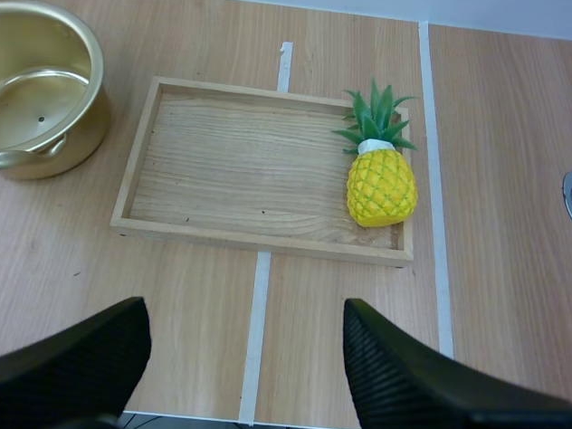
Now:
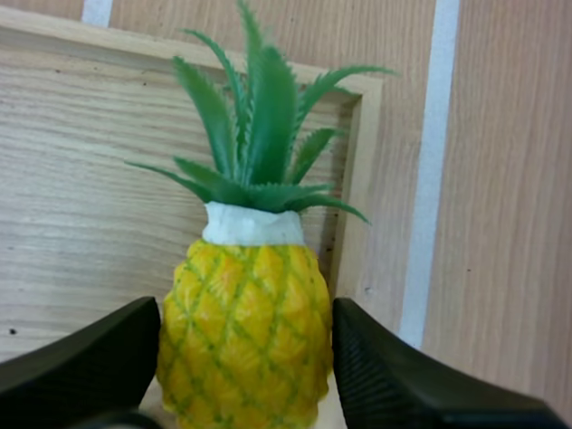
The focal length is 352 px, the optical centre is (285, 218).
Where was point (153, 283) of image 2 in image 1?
[320, 191]
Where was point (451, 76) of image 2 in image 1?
[434, 111]
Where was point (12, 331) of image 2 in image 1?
[263, 212]
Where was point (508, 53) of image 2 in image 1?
[457, 102]
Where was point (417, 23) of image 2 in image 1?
[416, 92]
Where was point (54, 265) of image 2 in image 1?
[278, 185]
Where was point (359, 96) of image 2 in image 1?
[400, 115]
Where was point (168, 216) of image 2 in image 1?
[324, 165]
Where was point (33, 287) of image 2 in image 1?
[270, 194]
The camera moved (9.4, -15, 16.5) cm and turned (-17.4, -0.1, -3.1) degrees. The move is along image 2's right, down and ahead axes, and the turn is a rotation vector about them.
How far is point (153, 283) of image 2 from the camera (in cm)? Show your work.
Same point in image 1: (320, 191)
Lens distortion: small
Corrected for the turn = (320, 191) rotated by (17.4, 0.1, 3.1) degrees = (328, 80)
Shift in y = 80 - 283 = -203 px
Pixels from centre = 80 - 218 = -138 px
Depth = (focal length × move down - pixels from centre × move ahead) / shift = (352 × (-15) - (-138) × 16.5) / (-203) = (-5280 - (-2277)) / (-203) = -3003 / (-203) = 14.8 cm
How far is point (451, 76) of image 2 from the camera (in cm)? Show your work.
Same point in image 1: (434, 111)
Lens distortion: small
Corrected for the turn = (434, 111) rotated by (17.4, 0.1, 3.1) degrees = (467, -12)
Shift in y = -12 - 76 = -88 px
Pixels from centre = -12 - 218 = -230 px
Depth = (focal length × move down - pixels from centre × move ahead) / shift = (352 × (-15) - (-230) × 16.5) / (-88) = (-5280 - (-3795)) / (-88) = -1485 / (-88) = 16.9 cm
